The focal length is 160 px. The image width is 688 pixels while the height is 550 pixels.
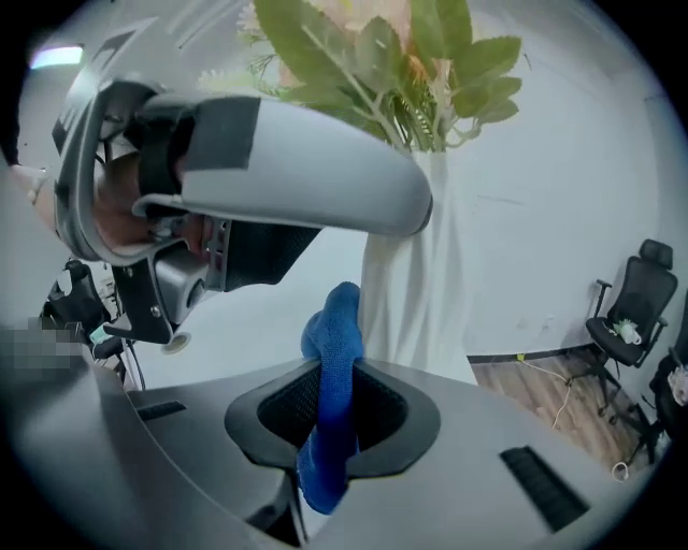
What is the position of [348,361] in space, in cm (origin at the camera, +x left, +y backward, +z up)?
(-0.3, -7.6, -4.4)

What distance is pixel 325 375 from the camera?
0.073 meters

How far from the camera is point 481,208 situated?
1.982ft

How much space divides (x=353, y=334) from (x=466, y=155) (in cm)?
92.8

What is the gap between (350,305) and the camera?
94mm

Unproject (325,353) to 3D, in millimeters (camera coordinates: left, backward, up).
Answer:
(8, -75, -39)

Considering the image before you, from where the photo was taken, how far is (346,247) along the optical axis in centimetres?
85.4

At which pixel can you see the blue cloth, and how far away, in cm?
(331, 334), 8.0 cm

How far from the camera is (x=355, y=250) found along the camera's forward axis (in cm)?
84.8

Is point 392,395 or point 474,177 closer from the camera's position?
point 392,395

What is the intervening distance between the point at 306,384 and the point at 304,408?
0.046 ft

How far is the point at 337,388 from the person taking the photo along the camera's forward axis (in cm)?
7.1

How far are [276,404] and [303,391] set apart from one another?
0.017 meters

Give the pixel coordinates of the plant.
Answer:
[376, 64]

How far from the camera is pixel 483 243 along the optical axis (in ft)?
2.154

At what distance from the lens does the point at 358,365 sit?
7.3 centimetres
